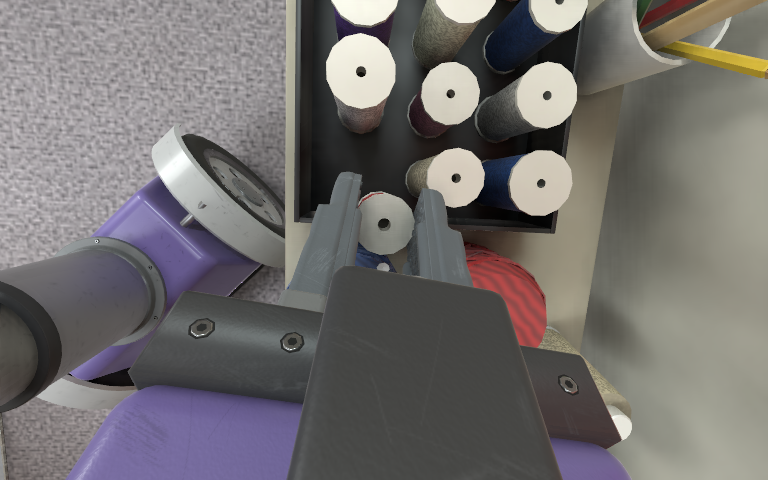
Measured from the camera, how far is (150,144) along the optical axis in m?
0.88

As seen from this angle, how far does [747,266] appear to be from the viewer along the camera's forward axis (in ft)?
0.74

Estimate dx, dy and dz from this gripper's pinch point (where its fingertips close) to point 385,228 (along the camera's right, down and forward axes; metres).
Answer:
(0.000, 0.011, -0.001)

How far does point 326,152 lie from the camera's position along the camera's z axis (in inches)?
11.29

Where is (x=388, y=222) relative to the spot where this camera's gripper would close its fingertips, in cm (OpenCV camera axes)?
(0.1, 0.8, 0.1)

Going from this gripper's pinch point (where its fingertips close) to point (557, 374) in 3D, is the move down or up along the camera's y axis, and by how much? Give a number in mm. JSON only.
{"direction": "down", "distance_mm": 47}

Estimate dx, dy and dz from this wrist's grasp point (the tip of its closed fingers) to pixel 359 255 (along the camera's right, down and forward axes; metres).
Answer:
(-0.019, 0.028, 0.081)

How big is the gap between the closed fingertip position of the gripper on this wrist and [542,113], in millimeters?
134

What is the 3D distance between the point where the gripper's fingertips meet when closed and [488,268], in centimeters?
10.5

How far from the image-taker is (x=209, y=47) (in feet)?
2.79

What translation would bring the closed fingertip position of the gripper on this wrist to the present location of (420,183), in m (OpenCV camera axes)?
(0.024, -0.023, 0.070)

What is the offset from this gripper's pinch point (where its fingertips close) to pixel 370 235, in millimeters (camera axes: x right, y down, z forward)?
(-7, 14, -9)

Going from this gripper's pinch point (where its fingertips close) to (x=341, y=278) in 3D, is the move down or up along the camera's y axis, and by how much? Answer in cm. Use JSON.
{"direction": "down", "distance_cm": 2.3}

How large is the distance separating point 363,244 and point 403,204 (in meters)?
0.03

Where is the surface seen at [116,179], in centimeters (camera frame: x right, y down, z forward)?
(-72.4, -16.4, 88.9)

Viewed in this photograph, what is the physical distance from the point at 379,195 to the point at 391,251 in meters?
0.03

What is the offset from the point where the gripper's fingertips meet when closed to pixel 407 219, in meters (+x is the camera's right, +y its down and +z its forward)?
(0.010, 0.007, -0.009)

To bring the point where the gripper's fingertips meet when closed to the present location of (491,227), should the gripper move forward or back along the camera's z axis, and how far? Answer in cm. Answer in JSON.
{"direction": "forward", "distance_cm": 9.4}

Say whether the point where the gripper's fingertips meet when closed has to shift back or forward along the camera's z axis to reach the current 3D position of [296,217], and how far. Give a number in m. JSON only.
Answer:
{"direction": "forward", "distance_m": 0.082}

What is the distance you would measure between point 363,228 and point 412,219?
0.89 inches
